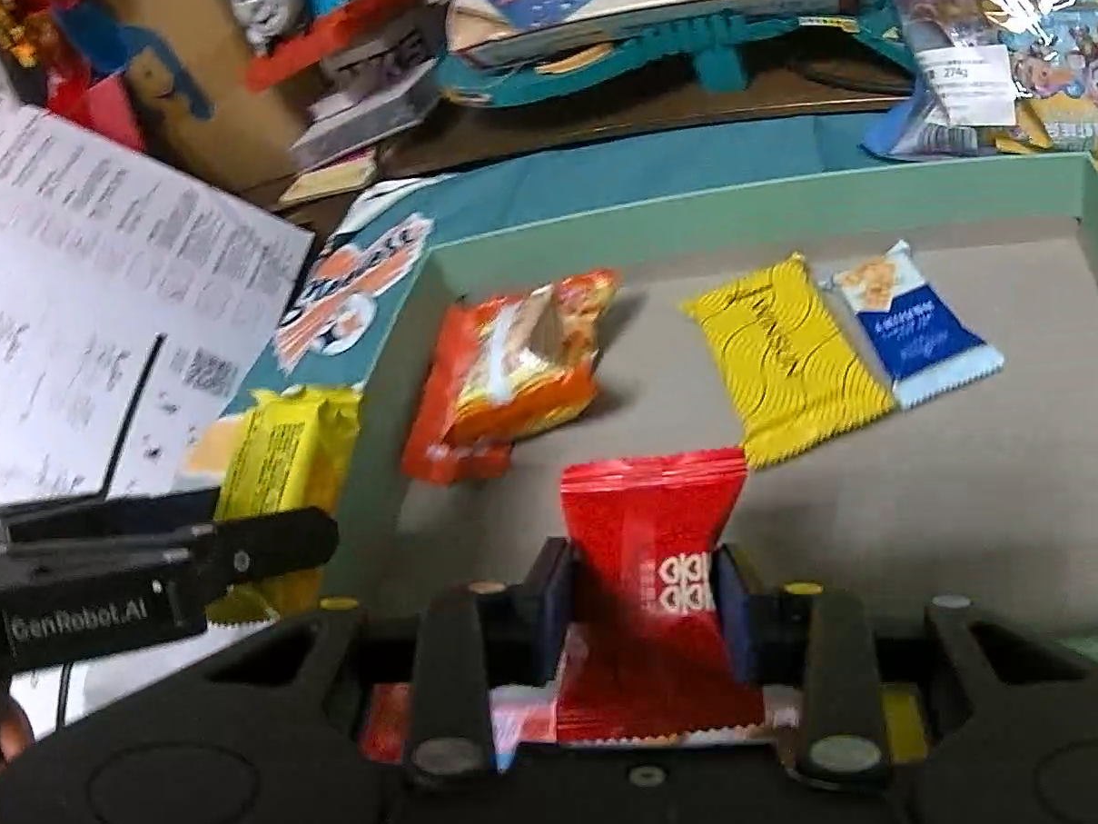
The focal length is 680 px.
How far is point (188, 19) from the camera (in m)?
0.53
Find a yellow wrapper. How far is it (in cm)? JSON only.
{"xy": [797, 382], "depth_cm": 28.4}
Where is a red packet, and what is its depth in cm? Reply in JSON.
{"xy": [646, 670], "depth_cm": 12.9}
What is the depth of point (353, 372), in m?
0.43
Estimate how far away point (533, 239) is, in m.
0.37
